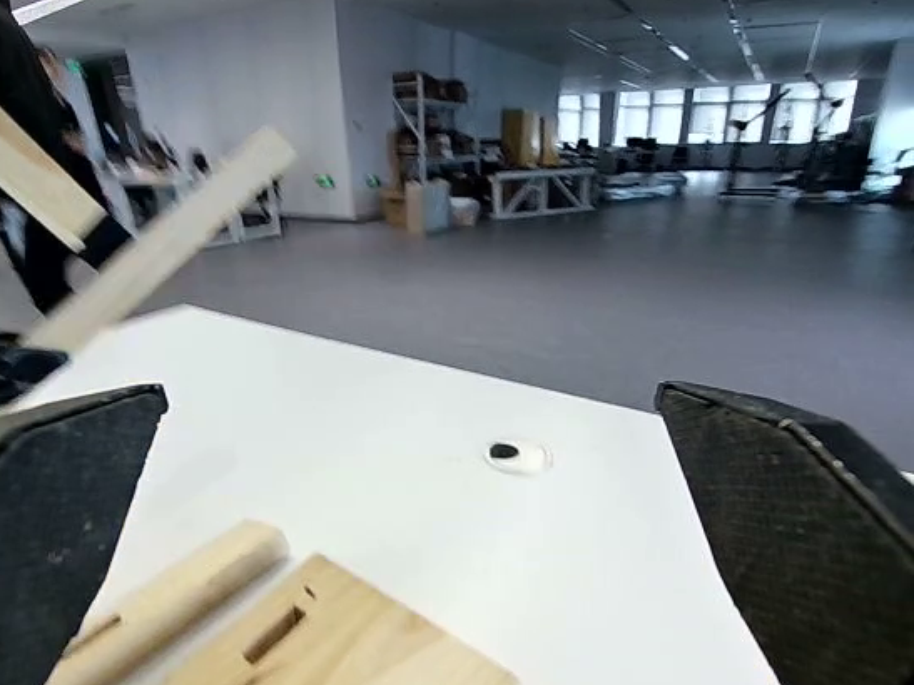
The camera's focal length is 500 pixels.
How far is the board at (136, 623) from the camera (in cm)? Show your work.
Real size ~ 3.1 cm
Edge pixels: (121, 603), (156, 650)
Apparent size = sqrt((156 - 121)**2 + (650 - 603)**2) = 59 px
Depth = focal length * real size / apparent size = 500 * 3.1 / 59 = 26.3 cm
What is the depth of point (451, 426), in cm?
47.5
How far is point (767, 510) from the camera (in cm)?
6.8
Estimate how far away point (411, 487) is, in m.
0.40
